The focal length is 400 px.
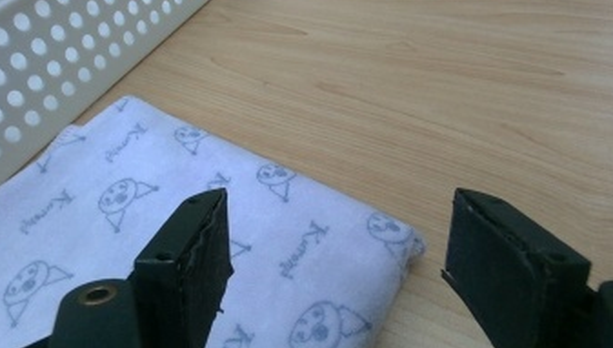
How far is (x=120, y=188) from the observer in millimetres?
192

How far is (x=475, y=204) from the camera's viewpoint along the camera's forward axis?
0.296 feet

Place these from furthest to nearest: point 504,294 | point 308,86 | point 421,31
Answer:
point 421,31 > point 308,86 > point 504,294

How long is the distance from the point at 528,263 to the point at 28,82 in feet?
0.889

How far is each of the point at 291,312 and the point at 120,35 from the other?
0.787ft

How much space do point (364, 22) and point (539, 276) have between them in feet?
0.901

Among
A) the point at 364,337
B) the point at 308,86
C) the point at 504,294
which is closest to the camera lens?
the point at 504,294

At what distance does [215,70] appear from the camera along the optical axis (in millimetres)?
291

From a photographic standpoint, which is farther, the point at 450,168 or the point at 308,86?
the point at 308,86

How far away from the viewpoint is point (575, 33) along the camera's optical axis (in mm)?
269

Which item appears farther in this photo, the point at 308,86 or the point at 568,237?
the point at 308,86

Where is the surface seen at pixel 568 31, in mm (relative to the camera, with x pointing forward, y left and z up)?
(271, -178, 96)

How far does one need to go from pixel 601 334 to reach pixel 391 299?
8.8cm

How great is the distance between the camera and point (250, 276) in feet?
0.508

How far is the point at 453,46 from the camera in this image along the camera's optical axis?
27.5 centimetres

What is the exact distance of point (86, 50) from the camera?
0.261 metres

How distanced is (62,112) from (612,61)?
0.351m

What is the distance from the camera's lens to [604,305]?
61 mm

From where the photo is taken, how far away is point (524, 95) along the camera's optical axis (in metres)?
0.237

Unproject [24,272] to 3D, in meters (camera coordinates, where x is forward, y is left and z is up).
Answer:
(0.168, 0.122, -0.043)

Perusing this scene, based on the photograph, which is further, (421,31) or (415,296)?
(421,31)

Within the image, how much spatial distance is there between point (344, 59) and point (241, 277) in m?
0.183

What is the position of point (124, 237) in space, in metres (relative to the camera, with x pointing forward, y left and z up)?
(0.174, 0.081, -0.028)
